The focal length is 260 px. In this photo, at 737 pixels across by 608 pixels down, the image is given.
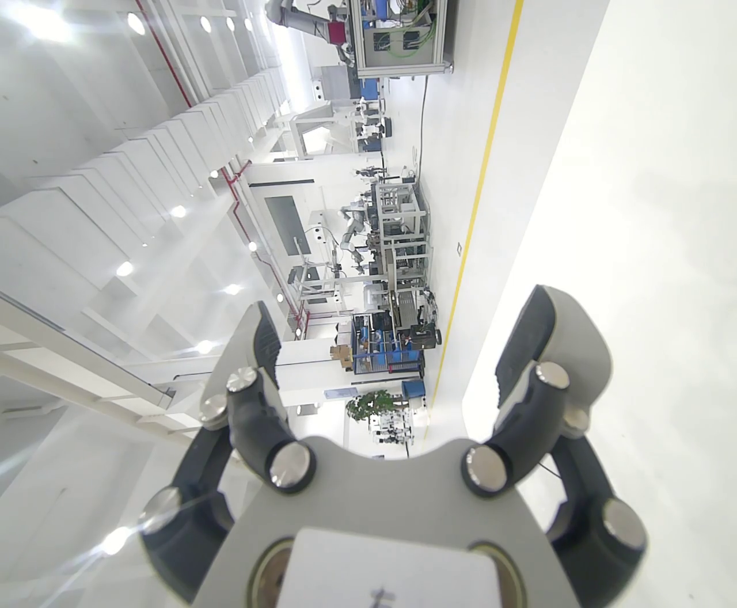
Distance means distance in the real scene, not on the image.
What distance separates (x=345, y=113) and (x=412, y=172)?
7.529 ft

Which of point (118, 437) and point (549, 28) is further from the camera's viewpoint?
point (118, 437)

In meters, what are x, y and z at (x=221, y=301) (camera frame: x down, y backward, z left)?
(0.345, -4.932, 3.261)

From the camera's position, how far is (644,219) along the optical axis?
0.691 ft

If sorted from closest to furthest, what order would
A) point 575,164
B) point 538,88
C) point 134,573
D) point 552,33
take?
point 575,164
point 552,33
point 538,88
point 134,573

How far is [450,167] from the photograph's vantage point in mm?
2871

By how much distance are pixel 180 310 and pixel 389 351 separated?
3.713 meters

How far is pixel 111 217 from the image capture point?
2.439 metres

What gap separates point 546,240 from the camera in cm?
33.7

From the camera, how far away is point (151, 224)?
2804 mm

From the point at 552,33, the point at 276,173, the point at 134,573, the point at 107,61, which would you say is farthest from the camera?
the point at 276,173

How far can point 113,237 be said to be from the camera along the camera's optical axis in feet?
8.072

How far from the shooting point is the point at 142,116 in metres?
3.212

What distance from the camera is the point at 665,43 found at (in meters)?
0.181

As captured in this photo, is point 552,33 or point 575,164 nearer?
point 575,164

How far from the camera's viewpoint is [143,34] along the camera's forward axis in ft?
10.299

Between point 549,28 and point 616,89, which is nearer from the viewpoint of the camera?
point 616,89

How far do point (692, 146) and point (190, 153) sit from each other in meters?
4.445

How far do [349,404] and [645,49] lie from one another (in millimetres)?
6628

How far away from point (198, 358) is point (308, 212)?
361.3 cm

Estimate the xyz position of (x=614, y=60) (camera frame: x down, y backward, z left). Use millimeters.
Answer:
(-193, -221, -194)

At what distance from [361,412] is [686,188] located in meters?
6.566

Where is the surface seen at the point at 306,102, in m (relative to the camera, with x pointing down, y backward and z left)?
(-4.083, -5.760, 1.896)
